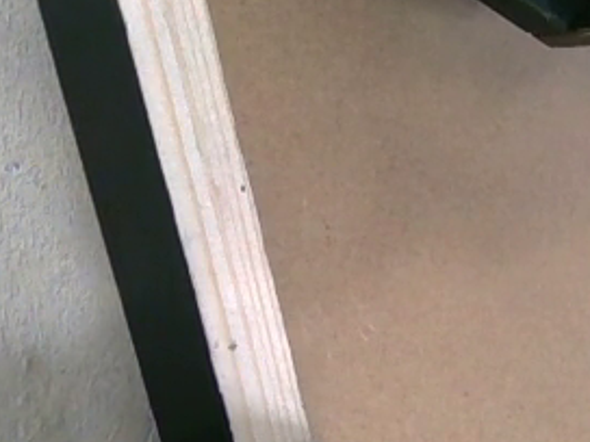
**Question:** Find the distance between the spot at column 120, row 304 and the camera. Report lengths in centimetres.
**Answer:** 14.6

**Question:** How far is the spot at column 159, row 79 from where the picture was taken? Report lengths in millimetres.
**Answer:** 133

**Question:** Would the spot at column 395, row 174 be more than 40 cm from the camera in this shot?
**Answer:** No

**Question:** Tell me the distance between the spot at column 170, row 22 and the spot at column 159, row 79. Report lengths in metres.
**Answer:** 0.008

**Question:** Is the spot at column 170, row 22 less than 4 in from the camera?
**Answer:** No

